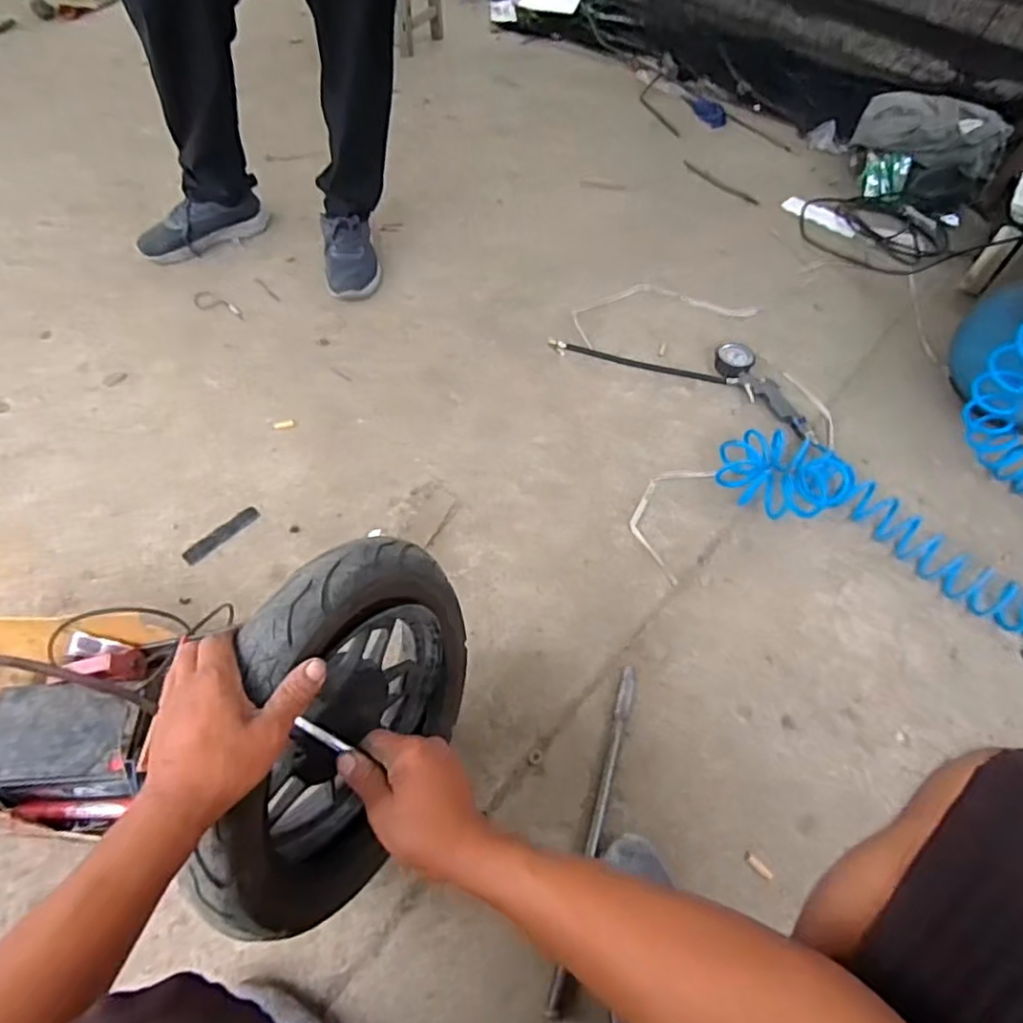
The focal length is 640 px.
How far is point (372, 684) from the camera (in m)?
0.570
